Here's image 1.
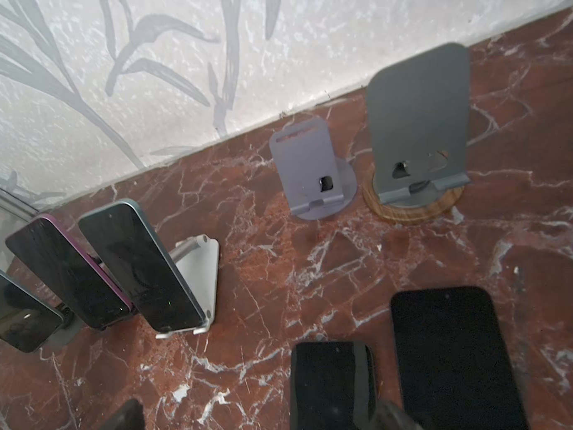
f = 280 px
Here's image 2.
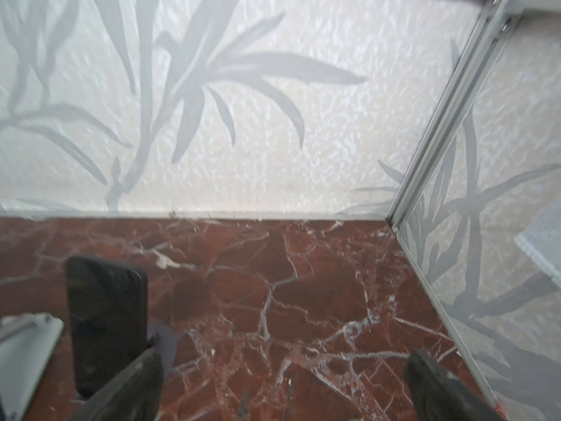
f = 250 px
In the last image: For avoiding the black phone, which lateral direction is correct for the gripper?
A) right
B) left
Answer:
A) right
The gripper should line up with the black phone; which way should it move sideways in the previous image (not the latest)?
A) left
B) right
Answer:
A) left
